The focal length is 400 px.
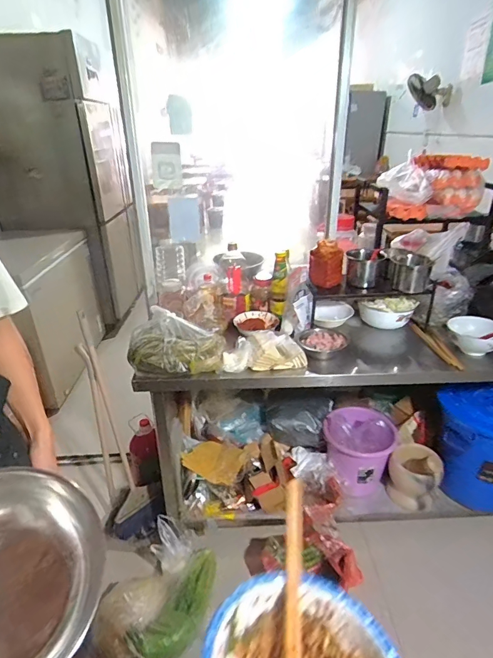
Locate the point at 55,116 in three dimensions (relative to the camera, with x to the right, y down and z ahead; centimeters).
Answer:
(-112.4, -125.3, 234.0)

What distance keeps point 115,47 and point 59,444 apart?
70.83 inches

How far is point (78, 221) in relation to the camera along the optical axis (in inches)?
102.48

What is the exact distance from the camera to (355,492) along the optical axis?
1.53 metres

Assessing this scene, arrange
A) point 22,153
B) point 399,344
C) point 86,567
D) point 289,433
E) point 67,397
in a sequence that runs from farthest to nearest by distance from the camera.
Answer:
point 22,153 > point 67,397 > point 289,433 > point 399,344 > point 86,567

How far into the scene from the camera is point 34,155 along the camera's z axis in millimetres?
2426

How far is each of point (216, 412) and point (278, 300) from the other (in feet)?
1.99

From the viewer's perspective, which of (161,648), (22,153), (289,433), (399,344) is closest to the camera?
(161,648)

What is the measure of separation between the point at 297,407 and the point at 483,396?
0.66m

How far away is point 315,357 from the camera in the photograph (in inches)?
47.51

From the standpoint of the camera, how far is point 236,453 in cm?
150.9

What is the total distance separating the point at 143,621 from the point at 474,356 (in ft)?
4.16

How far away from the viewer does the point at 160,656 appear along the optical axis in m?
1.10

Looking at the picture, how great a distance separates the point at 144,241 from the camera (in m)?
1.43

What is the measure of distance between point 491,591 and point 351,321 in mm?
1342

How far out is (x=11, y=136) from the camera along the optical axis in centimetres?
235.7

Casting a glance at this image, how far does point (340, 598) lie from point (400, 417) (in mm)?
1389

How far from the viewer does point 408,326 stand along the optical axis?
1390 mm

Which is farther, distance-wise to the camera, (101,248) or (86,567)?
(101,248)

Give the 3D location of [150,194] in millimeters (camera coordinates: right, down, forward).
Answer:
(-333, -465, 1374)

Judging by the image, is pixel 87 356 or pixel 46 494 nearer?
pixel 46 494

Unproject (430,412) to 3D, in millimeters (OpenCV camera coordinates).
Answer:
(667, 302, 1435)
